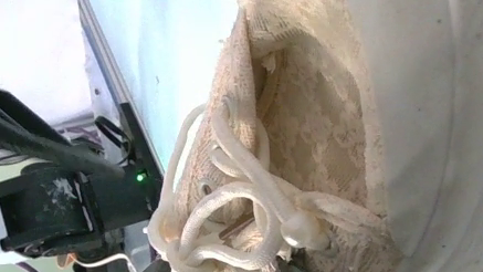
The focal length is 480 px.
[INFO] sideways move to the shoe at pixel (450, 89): Right by 4.1 centimetres
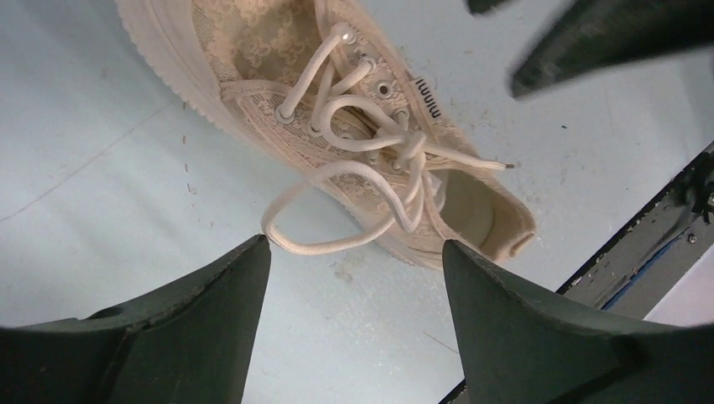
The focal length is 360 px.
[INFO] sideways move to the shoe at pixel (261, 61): Left by 4.5 centimetres
